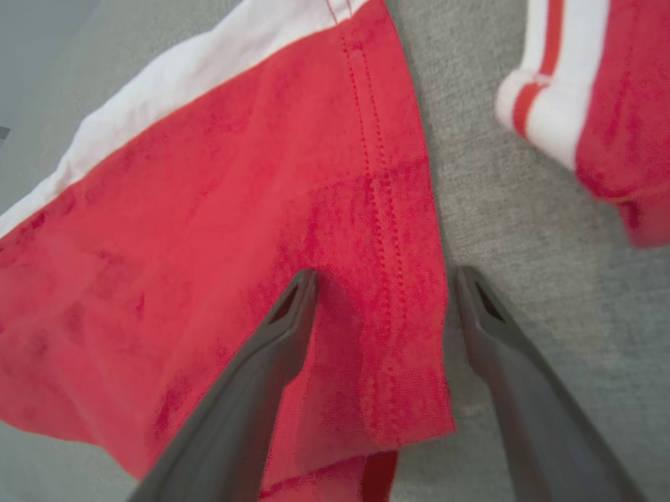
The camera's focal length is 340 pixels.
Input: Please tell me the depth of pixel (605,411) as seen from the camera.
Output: ~2.6 in
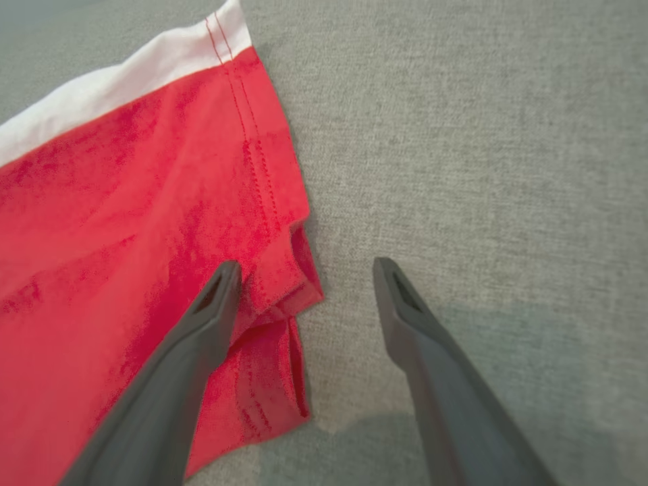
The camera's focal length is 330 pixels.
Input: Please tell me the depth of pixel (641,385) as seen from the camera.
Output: ~3.1 in
